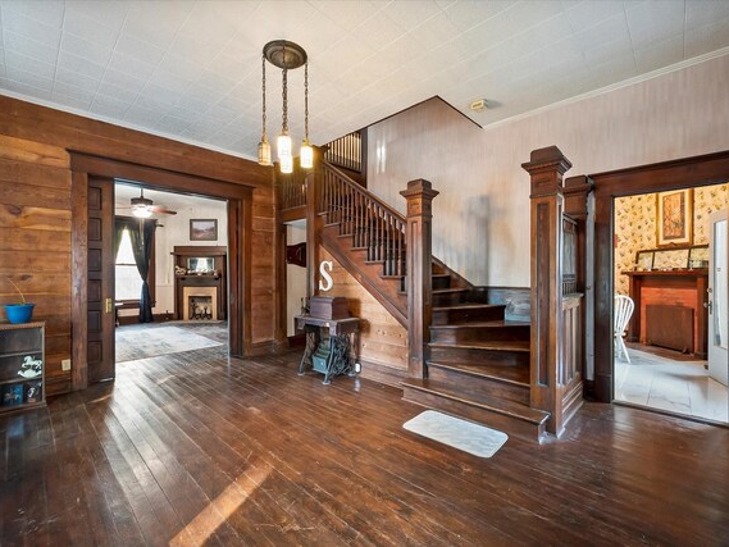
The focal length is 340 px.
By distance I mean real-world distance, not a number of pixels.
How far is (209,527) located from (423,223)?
2909mm

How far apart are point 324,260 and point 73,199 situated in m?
2.99

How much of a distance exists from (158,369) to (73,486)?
8.95 ft

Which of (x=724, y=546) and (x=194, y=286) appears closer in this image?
(x=724, y=546)

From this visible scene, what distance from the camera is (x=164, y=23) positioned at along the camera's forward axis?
8.23ft

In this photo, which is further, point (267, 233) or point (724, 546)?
point (267, 233)

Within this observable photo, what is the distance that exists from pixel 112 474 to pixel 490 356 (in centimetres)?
310

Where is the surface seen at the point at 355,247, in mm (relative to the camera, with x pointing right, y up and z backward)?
(-118, 334, -4411)

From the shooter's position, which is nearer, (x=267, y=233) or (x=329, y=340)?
(x=329, y=340)

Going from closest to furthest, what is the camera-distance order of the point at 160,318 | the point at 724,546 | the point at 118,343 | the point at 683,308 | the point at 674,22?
the point at 724,546 → the point at 674,22 → the point at 683,308 → the point at 118,343 → the point at 160,318

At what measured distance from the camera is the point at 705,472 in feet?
7.07

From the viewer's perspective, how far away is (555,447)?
8.09 ft

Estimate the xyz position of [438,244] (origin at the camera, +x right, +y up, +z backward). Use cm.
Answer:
(109, 43, -492)

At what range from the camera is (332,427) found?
284 cm

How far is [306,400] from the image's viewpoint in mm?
3452

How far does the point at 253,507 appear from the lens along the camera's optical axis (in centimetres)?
185

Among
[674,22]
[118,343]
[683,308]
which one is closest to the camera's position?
[674,22]

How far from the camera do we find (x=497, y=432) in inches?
106

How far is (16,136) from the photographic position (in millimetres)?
3415

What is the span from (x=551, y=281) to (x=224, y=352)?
16.0ft

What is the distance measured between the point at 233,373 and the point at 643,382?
16.2ft

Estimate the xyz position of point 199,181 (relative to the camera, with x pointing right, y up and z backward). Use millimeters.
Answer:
(-2319, 1291, -4716)

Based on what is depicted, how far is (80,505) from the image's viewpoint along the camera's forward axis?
1868mm
